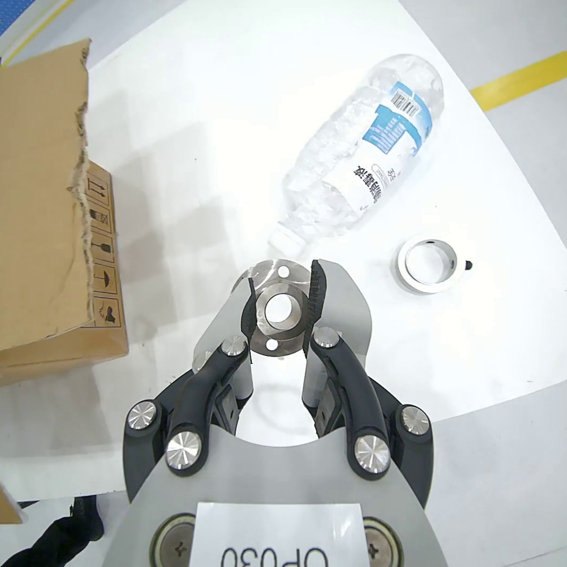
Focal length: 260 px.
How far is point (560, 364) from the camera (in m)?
0.176
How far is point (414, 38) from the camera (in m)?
0.245
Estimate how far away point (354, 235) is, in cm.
23.1
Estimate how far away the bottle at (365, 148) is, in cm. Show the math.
Real size ≈ 18.4 cm
Opposite edges: (277, 248), (436, 70)
Size in pixels = √((436 - 277)² + (248 - 70)²) = 239 px
Distance = focal length · real size / size in pixels = 260 · 18.4 / 239 = 20.0 cm
